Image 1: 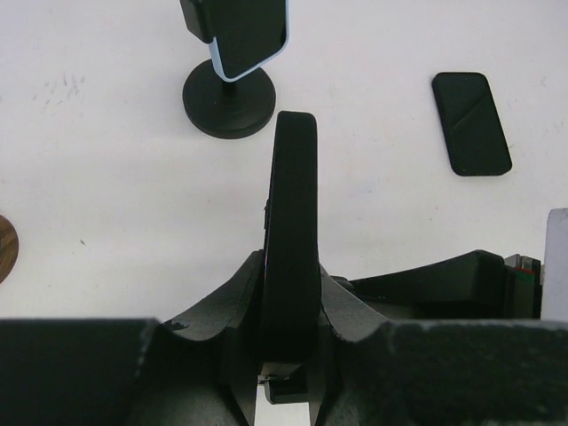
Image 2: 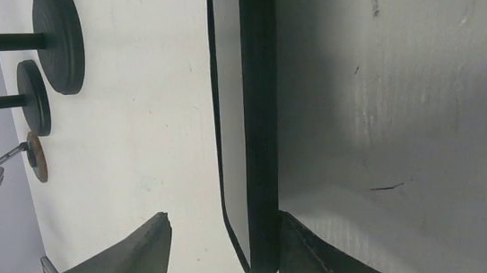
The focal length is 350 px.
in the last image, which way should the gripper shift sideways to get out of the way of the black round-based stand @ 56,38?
right
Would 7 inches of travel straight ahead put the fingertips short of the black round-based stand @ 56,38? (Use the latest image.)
Yes
